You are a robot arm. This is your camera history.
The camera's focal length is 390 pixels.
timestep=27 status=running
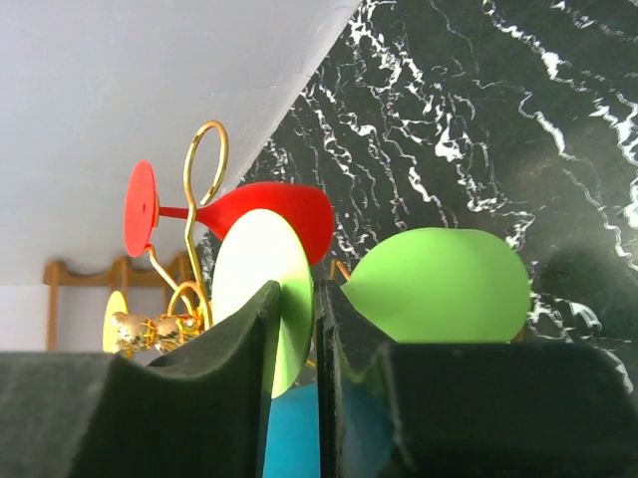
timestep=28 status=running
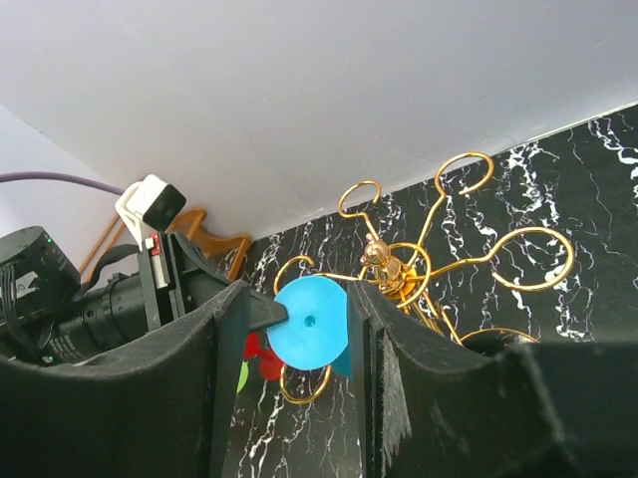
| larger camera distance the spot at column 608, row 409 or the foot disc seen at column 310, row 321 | foot disc seen at column 310, row 321 |
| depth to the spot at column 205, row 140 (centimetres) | 86 |
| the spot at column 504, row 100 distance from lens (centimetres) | 68 |
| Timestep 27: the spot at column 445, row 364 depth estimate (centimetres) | 3 |
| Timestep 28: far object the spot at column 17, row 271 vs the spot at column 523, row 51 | spot at column 523, row 51 |
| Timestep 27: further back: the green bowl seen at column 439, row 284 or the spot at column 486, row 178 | spot at column 486, row 178 |
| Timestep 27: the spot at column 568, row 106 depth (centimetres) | 35 |
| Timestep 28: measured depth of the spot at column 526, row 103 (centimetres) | 67 |
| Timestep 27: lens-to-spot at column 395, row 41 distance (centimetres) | 52 |
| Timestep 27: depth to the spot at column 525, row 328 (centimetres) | 37 |
